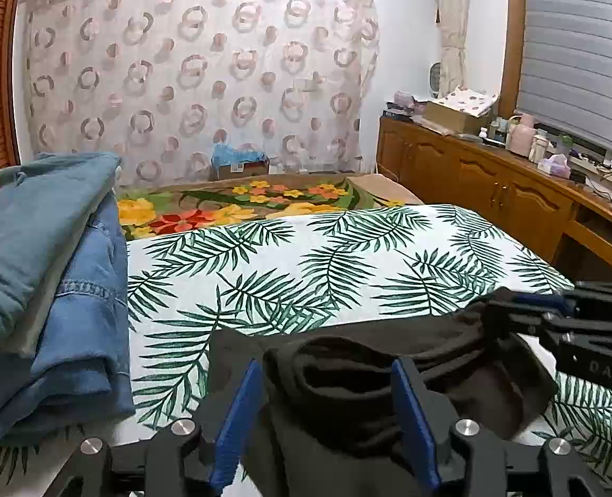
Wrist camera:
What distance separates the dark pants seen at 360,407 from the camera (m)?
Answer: 0.141 m
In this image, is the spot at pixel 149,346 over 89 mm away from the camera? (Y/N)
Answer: Y
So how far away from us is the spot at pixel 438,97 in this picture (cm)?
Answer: 186.9 cm
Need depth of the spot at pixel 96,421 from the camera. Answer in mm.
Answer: 156 mm
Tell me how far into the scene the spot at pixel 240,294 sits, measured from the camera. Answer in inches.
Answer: 11.0 in
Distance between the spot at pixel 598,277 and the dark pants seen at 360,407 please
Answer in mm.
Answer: 1485 mm
